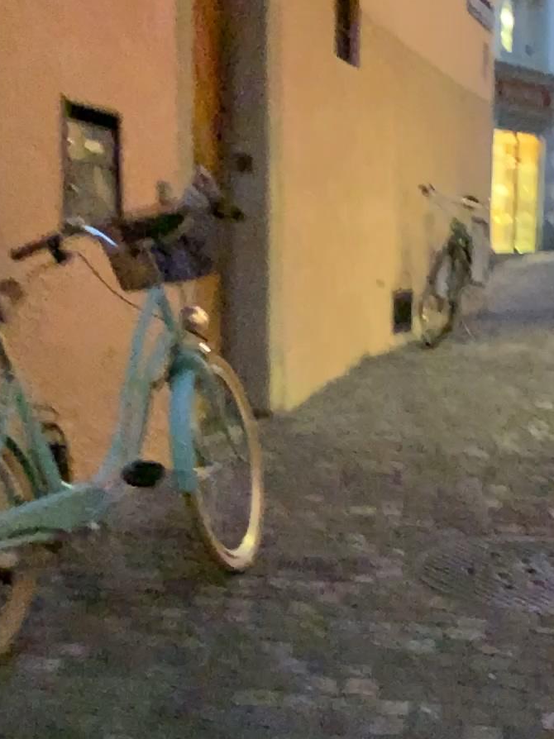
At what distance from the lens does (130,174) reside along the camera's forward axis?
4.73 meters

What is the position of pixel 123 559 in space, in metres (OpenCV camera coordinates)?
(-0.43, 0.53, 3.65)

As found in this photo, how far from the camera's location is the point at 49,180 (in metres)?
4.12

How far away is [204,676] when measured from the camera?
2.89 metres

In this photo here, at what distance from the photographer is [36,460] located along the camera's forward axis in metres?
3.16

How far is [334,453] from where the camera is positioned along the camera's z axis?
4.86m

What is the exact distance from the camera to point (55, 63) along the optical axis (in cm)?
412

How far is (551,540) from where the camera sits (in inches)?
152

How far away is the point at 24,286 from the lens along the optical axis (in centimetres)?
391

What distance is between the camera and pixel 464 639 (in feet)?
10.2
